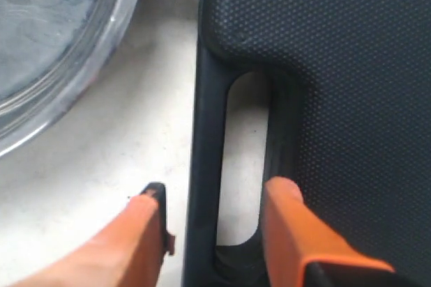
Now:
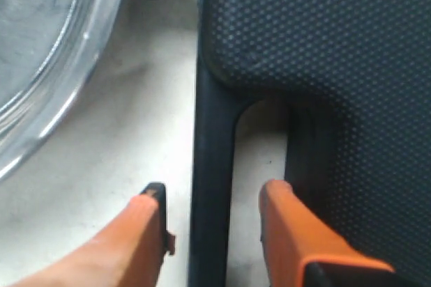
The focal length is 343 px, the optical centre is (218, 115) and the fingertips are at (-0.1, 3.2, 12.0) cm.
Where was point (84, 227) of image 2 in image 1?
[98, 182]
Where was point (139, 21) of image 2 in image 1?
[148, 11]
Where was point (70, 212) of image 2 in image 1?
[86, 169]
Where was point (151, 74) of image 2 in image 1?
[157, 56]
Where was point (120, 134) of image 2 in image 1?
[130, 105]
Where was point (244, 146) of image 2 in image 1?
[234, 115]
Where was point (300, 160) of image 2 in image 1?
[277, 123]
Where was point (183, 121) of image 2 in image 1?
[183, 94]
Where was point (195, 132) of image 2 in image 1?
[195, 101]
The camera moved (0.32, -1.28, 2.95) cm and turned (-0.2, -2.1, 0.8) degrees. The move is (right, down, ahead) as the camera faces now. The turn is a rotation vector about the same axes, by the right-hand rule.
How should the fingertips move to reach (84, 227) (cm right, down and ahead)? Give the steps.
Match in image 1: (98, 182)
Lens distortion: small
Without the rotation = (98, 182) rotated by (0.2, 2.1, -0.8) degrees = (113, 182)
Disparity in y = 182 - 227 = -45 px
Pixels from centre = 182 - 115 = 67 px
Depth = (focal length · move down - pixels from centre · move ahead) / disparity = (343 · (-1.28) - 67 · 2.95) / (-45) = (-439.04 - 197.65) / (-45) = -636.69 / (-45) = 14.1 cm
Right of the camera = (x - centre x) · depth / focal length = (84 - 218) · 14.1 / 343 = -5.5 cm
Down from the camera = (y - centre y) · depth / focal length = (227 - 115) · 14.1 / 343 = 4.6 cm
Offset = (right, down, depth) - fingertips = (-5.5, 4.6, 14.1) - (-0.1, 3.2, 12.0) = (-5.4, 1.4, 2.1) cm
Between the fingers? no
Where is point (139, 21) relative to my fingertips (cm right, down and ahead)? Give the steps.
Match in image 1: (148, 11)
Lens distortion: small
Without the rotation = (148, 11) rotated by (0.2, 2.1, -0.8) degrees = (159, 11)
Disparity in x = 159 - 139 = 20 px
Pixels from centre = 159 - 218 = -59 px
Depth = (focal length · move right - pixels from centre · move ahead) / disparity = (343 · 0.32 - (-59) · 2.95) / 20 = (109.76 - (-174.05)) / 20 = 283.81 / 20 = 14.2 cm
Right of the camera = (x - centre x) · depth / focal length = (139 - 218) · 14.2 / 343 = -3.3 cm
Down from the camera = (y - centre y) · depth / focal length = (21 - 115) · 14.2 / 343 = -3.9 cm
Offset = (right, down, depth) - fingertips = (-3.3, -3.9, 14.2) - (-0.1, 3.2, 12.0) = (-3.2, -7.1, 2.2) cm
Between the fingers? no
